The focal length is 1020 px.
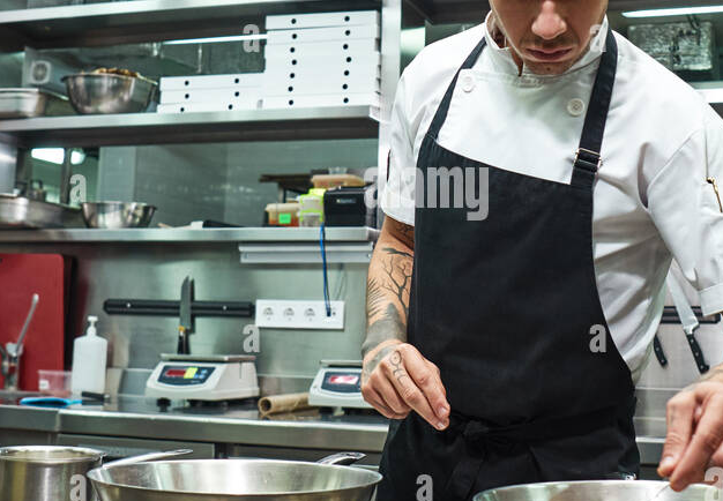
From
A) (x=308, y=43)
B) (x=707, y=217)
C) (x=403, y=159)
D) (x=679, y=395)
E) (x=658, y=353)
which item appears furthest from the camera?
(x=308, y=43)

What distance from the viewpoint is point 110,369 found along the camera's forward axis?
155 inches

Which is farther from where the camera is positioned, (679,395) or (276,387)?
(276,387)

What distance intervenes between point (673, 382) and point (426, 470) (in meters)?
1.88

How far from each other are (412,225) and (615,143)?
402mm

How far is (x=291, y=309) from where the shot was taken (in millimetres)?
3740

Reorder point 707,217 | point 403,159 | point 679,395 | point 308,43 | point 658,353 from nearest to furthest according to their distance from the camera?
point 679,395 → point 707,217 → point 403,159 → point 658,353 → point 308,43

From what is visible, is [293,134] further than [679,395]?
Yes

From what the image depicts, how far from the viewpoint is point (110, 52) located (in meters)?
4.91

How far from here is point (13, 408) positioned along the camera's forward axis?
10.7 ft

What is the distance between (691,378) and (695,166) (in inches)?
73.8

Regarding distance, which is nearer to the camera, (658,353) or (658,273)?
(658,273)

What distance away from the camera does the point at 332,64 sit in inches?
139

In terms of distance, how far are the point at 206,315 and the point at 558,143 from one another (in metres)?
2.43

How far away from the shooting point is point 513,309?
1.57m

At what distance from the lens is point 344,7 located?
12.1 feet

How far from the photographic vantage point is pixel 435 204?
5.44 ft

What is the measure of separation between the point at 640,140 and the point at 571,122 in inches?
5.1

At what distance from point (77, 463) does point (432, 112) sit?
33.9 inches

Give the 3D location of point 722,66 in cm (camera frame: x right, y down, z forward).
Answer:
(156, -79, 430)

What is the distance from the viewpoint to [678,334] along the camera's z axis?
3230 millimetres

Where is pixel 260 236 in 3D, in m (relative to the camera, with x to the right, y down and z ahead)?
(-0.35, -0.05, 3.58)

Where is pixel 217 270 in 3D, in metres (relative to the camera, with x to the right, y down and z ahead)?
(-0.54, 0.08, 3.92)
